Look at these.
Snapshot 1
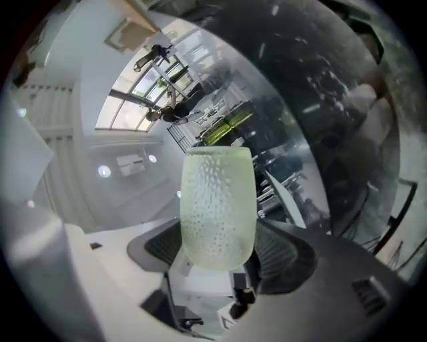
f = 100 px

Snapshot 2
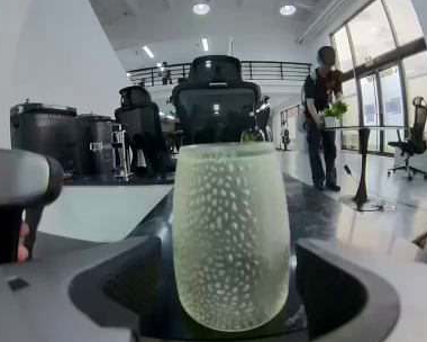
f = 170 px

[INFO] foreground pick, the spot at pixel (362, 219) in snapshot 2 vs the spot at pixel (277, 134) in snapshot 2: The spot at pixel (362, 219) in snapshot 2
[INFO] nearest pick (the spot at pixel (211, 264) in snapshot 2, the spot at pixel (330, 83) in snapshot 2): The spot at pixel (211, 264) in snapshot 2
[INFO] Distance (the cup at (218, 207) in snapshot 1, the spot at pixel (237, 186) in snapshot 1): 2.4cm
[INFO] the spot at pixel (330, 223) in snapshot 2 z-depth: 18.4cm
